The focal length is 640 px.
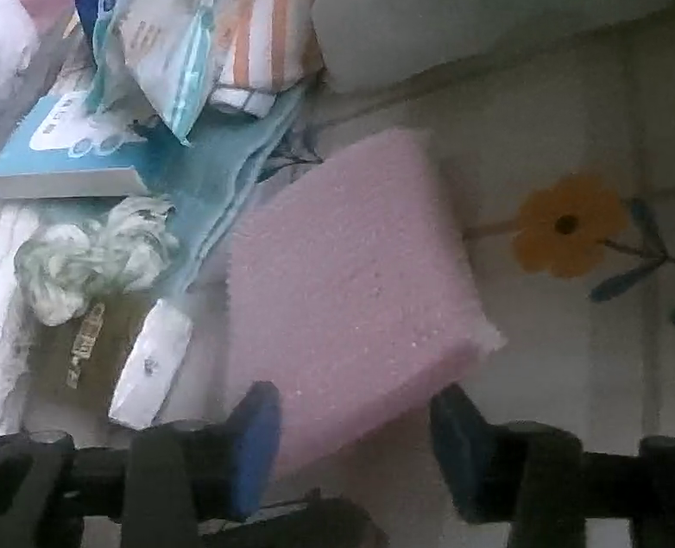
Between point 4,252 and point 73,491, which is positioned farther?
point 4,252

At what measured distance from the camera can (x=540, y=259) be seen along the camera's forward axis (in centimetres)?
18.5

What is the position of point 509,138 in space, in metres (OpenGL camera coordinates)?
(0.059, 0.046, -0.213)

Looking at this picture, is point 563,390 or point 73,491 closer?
point 73,491

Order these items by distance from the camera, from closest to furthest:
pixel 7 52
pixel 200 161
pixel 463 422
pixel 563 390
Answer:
pixel 463 422 → pixel 563 390 → pixel 200 161 → pixel 7 52

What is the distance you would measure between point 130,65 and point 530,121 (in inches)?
6.98

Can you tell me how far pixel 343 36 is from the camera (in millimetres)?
250

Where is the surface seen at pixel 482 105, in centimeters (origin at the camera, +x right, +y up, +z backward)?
(5.3, 6.2, -22.8)

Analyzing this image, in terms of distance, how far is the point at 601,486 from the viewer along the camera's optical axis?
0.085 meters

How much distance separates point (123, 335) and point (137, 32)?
13.8cm

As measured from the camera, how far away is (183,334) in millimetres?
270

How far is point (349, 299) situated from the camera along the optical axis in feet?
0.535

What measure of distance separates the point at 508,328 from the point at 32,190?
10.43 inches

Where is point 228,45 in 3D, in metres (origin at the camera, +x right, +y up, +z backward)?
(-0.049, 0.102, -0.274)

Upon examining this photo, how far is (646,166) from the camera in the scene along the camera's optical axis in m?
0.174

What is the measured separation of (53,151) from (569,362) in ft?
0.908

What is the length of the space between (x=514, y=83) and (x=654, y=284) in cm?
10.0

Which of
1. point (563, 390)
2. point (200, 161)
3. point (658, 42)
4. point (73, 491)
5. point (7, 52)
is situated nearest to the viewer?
point (73, 491)

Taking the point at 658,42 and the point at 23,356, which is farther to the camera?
the point at 23,356

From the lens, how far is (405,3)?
216 millimetres

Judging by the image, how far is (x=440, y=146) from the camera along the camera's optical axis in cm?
23.3

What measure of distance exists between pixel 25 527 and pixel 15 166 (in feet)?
0.999

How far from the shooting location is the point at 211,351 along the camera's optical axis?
0.261 metres
